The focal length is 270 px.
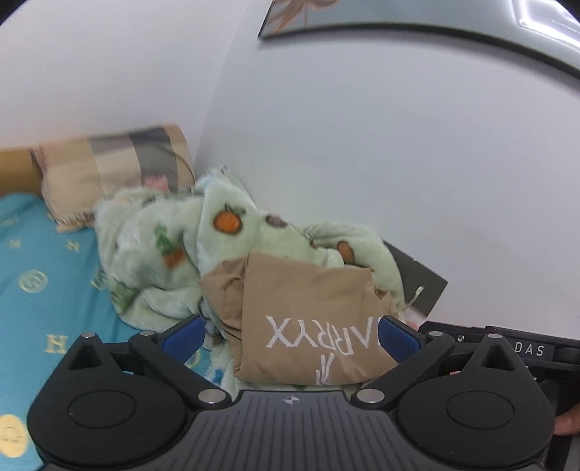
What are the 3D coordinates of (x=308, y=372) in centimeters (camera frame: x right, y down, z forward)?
(1.9, 14.2, 29.9)

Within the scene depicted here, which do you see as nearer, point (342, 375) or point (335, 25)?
point (342, 375)

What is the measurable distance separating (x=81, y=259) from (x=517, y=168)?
101.0cm

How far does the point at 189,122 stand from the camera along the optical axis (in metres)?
1.101

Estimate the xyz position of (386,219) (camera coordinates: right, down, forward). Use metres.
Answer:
(0.208, -0.075, 0.572)

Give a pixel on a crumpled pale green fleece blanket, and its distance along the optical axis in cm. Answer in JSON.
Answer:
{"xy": [160, 254], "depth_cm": 42.6}

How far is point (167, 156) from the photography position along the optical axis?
3.101ft

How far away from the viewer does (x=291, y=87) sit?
2.431 feet

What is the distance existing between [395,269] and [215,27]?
4.208 ft

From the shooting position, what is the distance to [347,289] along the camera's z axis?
0.409 meters

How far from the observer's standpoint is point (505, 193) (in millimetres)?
380

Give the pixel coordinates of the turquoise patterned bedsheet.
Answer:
(40, 286)

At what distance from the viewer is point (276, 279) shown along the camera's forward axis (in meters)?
0.367

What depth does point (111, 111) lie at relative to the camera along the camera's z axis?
0.834 metres

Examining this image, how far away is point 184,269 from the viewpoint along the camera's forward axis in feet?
1.483

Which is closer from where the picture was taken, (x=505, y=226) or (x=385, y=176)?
(x=505, y=226)

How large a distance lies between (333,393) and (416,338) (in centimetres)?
5.2

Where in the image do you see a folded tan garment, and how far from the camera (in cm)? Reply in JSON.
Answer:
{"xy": [308, 322], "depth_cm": 34.0}

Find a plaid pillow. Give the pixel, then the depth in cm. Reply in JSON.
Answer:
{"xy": [116, 170], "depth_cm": 78.2}

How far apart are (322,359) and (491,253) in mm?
377

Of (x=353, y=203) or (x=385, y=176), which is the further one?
(x=353, y=203)
